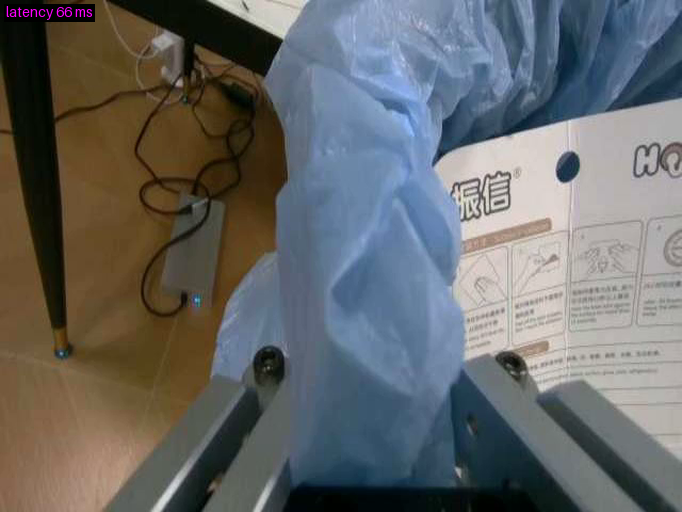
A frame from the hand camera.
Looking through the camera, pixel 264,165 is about 1.275 m away.
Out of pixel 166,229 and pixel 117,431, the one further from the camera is pixel 166,229.
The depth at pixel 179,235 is 1.015 m.
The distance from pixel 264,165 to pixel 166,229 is 0.390 m.
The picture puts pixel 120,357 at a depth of 0.855 m.
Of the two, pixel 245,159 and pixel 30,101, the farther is pixel 245,159.
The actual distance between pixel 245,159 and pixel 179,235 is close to 0.349 m.
